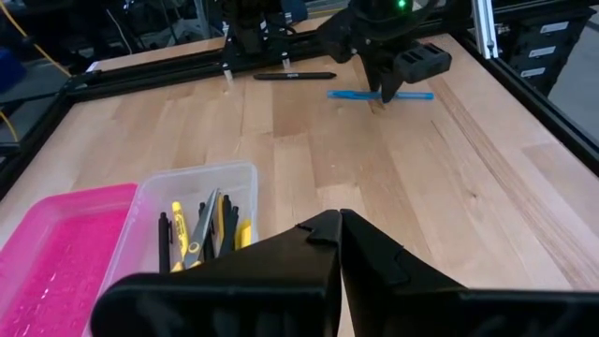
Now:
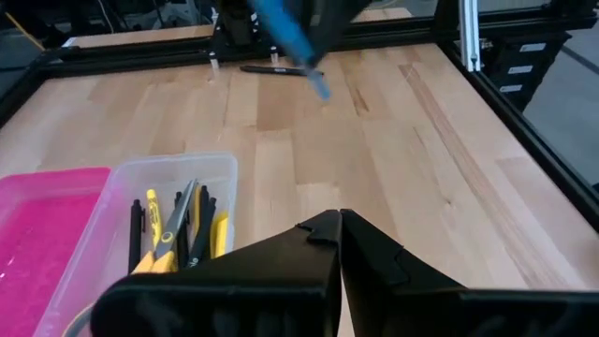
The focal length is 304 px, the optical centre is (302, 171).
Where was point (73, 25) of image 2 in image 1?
[95, 50]
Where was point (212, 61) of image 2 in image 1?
[226, 72]
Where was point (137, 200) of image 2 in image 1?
[163, 213]
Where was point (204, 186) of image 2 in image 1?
[226, 196]
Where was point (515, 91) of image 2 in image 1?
[537, 74]
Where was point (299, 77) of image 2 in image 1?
[312, 80]
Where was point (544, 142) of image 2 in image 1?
[573, 126]
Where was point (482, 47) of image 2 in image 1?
[499, 32]
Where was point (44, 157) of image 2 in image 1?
[77, 178]
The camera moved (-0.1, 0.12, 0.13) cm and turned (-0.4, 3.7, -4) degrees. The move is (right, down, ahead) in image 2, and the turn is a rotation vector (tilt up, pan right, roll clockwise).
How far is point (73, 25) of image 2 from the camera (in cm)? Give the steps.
In image 1: (95, 50)
Lens distortion: small
Corrected for the turn = (95, 50) rotated by (0.4, -3.7, 4) degrees = (74, 26)
Shift in x = 74 - 73 = 1 px, too small to triangulate
Estimated depth ≈ 181.8 cm
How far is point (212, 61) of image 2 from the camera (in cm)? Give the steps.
In image 1: (226, 72)
Lens distortion: small
Corrected for the turn = (226, 72) rotated by (0.4, -3.7, 4) degrees = (212, 62)
Shift in y = 62 - 61 = 1 px, too small to triangulate
Estimated depth ≈ 51.9 cm
